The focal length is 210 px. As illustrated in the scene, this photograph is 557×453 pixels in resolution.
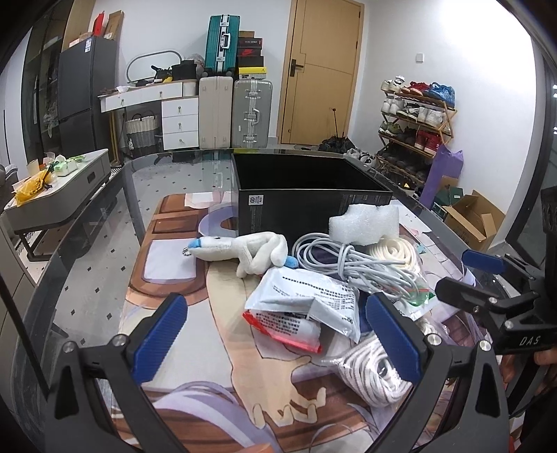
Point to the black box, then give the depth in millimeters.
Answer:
(306, 206), 206 millimeters

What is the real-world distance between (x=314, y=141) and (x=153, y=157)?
2.344 meters

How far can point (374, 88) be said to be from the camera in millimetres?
1879

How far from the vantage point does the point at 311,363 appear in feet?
0.442

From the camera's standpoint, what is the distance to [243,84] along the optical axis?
151.6 centimetres

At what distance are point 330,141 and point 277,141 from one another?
2.085ft

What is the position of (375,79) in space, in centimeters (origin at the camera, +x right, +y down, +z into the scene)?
(112.5, -174.4, 180.7)

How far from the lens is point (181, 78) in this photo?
1.389m

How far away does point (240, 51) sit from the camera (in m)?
1.427

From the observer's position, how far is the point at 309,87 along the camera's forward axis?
205.6 centimetres

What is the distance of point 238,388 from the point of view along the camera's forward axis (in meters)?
0.114

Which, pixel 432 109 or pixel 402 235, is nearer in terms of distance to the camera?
pixel 402 235

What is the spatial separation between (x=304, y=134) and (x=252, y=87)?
3.377ft

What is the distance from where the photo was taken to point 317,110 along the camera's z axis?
2.251m

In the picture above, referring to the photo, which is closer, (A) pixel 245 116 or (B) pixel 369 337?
(B) pixel 369 337

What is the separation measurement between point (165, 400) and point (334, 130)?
285.4 cm

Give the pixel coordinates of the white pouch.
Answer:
(306, 296)

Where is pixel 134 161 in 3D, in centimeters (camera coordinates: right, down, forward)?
(-39.4, -19.4, 47.2)

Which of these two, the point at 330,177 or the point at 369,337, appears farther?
the point at 330,177
